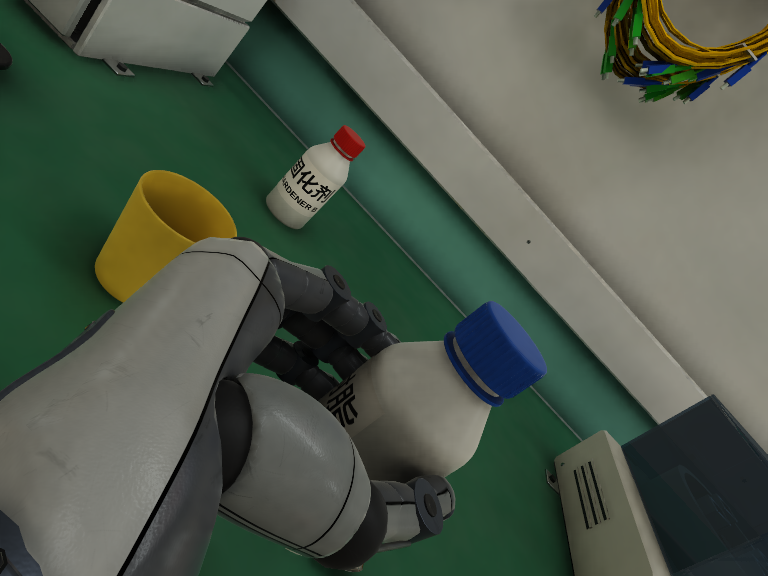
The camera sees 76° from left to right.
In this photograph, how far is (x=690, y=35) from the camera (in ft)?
2.089

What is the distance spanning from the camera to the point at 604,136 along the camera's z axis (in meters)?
0.695

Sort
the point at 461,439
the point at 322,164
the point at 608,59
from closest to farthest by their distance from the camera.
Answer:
the point at 461,439 → the point at 322,164 → the point at 608,59

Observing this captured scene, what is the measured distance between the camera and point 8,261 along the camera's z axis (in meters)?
0.268

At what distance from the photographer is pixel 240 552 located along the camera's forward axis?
10.13 inches

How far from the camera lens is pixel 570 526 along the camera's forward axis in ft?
1.815

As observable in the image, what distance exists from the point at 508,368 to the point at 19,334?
241 millimetres

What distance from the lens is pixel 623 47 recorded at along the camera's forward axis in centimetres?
57.0

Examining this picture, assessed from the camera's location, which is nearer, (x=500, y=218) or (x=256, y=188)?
(x=256, y=188)

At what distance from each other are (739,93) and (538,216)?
0.981ft

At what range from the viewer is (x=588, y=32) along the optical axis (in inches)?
25.95

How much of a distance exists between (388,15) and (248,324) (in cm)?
71.5

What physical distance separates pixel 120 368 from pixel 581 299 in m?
0.719

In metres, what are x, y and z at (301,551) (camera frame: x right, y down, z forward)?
(-0.019, 0.059, 0.110)

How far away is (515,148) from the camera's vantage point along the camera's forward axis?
72.5cm

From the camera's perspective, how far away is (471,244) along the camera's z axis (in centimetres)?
78.2

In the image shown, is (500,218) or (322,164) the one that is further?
(500,218)

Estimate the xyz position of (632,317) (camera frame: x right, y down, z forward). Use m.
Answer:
(0.362, 0.043, 0.711)

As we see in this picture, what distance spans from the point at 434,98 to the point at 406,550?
555mm

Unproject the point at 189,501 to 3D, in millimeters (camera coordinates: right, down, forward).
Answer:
(-30, 33, 75)

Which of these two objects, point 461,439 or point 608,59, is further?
point 608,59

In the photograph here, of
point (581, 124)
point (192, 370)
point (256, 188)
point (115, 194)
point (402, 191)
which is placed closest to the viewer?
point (192, 370)
